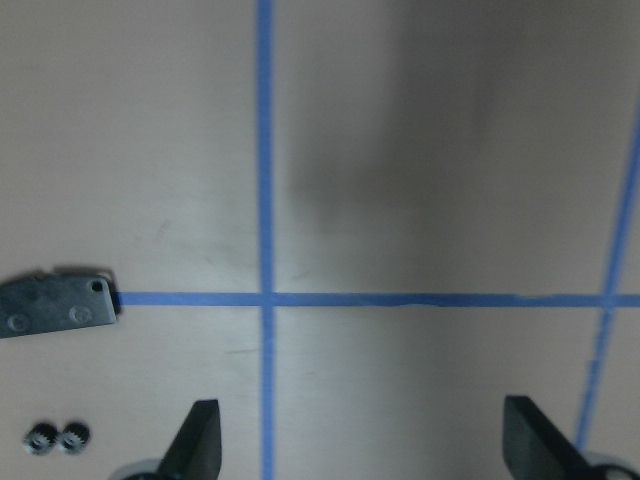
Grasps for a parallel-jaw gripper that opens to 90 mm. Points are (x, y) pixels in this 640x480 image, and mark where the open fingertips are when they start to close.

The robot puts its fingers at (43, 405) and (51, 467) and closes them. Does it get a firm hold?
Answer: Yes

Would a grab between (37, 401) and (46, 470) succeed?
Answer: Yes

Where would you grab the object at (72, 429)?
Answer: [[17, 433], [100, 436]]

